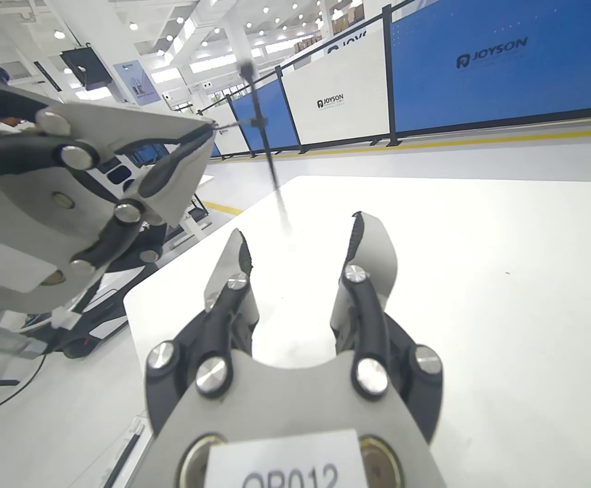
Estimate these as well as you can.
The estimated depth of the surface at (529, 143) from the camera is 1.5m.
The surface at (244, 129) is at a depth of 3.6m.
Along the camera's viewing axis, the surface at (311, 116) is 2.7m out.
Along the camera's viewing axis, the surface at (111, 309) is 1.2m out.
